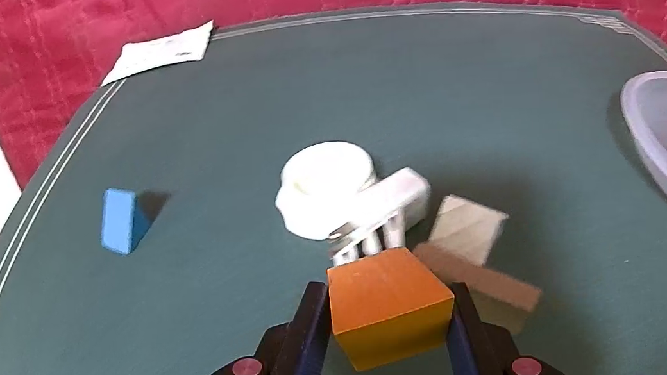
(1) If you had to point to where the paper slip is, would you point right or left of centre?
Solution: left
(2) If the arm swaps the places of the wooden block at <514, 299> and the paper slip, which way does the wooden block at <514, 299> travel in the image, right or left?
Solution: left
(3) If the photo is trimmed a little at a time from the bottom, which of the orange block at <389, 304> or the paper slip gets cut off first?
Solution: the orange block
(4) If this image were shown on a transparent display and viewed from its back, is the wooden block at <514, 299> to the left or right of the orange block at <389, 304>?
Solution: left
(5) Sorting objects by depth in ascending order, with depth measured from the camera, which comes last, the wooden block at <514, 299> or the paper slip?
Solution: the paper slip
